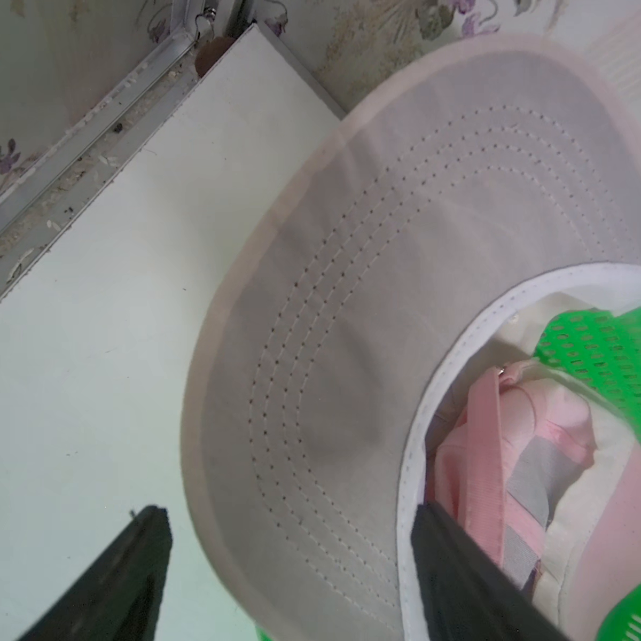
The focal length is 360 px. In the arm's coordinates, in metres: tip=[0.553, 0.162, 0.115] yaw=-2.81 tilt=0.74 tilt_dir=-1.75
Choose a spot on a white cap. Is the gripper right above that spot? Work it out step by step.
White cap: at (315, 334)
Where the gripper would land: (293, 519)
Offset right in the picture ≈ 0.004 m
Offset up in the picture ≈ 0.046 m
Picture right, in the arm's axes = (cos(yaw), sin(yaw)) = (cos(-2.81), sin(-2.81)) = (-0.946, -0.326)
Picture up, in the arm's axes = (-sin(yaw), cos(yaw)) = (0.326, -0.946)
Move = offset right · picture right + offset up · picture up = 0.004 · (-0.946, -0.326) + 0.046 · (0.326, -0.946) = (0.011, -0.045) m
Target = tip + move = (0.553, 0.162) + (0.011, -0.045) = (0.564, 0.117) m
Length of the move = √(0.011² + (-0.045)²) = 0.046 m
Lined up (within 0.02 m)? 0.046 ≥ 0.02, so no
